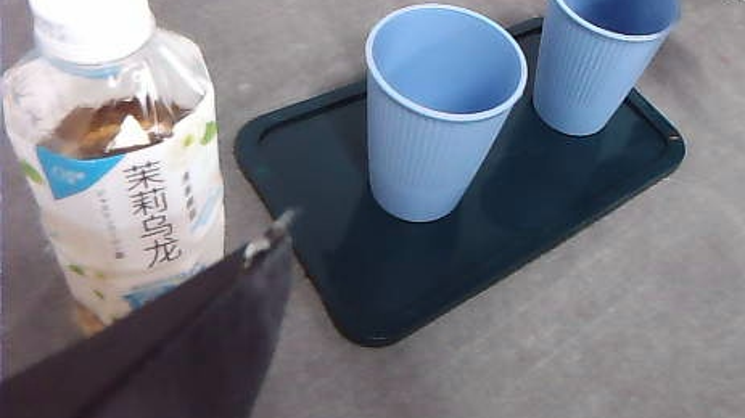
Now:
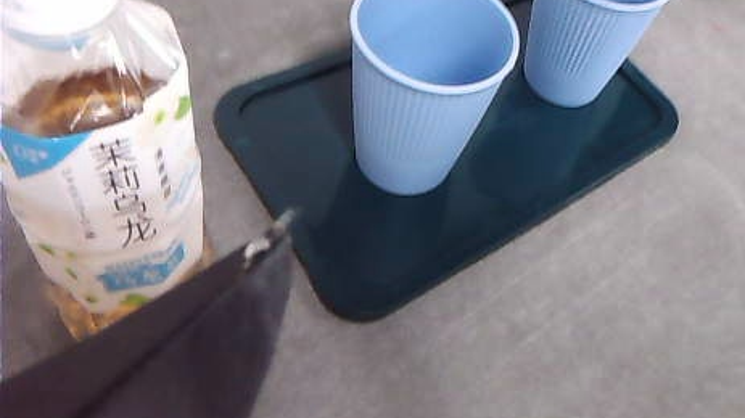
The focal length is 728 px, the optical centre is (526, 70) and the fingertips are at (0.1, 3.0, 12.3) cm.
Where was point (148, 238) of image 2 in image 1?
[173, 259]
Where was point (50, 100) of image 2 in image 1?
[87, 125]
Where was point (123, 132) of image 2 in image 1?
[154, 155]
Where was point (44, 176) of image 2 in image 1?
[79, 196]
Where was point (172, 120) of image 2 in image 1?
[199, 145]
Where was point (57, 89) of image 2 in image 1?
[93, 115]
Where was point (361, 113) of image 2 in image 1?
[375, 140]
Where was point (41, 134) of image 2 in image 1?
[79, 156]
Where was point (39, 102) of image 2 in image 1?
[77, 126]
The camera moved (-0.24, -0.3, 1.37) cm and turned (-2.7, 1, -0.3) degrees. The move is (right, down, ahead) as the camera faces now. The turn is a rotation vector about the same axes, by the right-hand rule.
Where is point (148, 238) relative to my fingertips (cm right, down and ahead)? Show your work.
Same point in image 1: (173, 259)
Lens distortion: small
With the camera's turn undone = (173, 259) rotated by (2.7, -1, 0.3) degrees = (160, 222)
Disparity in y = 222 - 238 = -16 px
Pixels from centre = 222 - 70 = 152 px
Depth = (focal length * move down - pixels from centre * move ahead) / disparity = (728 * (-0.3) - 152 * 1.37) / (-16) = (-218.4 - 208.24) / (-16) = -426.64 / (-16) = 26.7 cm
Right of the camera = (x - centre x) * depth / focal length = (148 - 526) * 26.7 / 728 = -13.9 cm
Down from the camera = (y - centre y) * depth / focal length = (238 - 70) * 26.7 / 728 = 6.2 cm
From the fingertips = (right, down, depth) - fingertips = (-13.9, 6.2, 26.7) - (0.1, 3.0, 12.3) = (-14.0, 3.2, 14.4) cm
Is that point where the fingertips would close? no
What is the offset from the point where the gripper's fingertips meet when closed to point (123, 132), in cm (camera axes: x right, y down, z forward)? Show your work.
Same point in image 1: (154, 155)
Lens distortion: small
With the camera's turn undone = (154, 155) rotated by (2.7, -1, 0.3) degrees = (139, 119)
Disparity in x = 139 - 123 = 16 px
Pixels from centre = 139 - 526 = -387 px
Depth = (focal length * move right - pixels from centre * move ahead) / disparity = (728 * (-0.24) - (-387) * 1.37) / 16 = (-174.72 - (-530.19)) / 16 = 355.47 / 16 = 22.2 cm
Right of the camera = (x - centre x) * depth / focal length = (123 - 526) * 22.2 / 728 = -12.3 cm
Down from the camera = (y - centre y) * depth / focal length = (132 - 70) * 22.2 / 728 = 1.9 cm
From the fingertips = (right, down, depth) - fingertips = (-12.3, 1.9, 22.2) - (0.1, 3.0, 12.3) = (-12.4, -1.1, 9.9) cm
Is that point where the fingertips would close? no
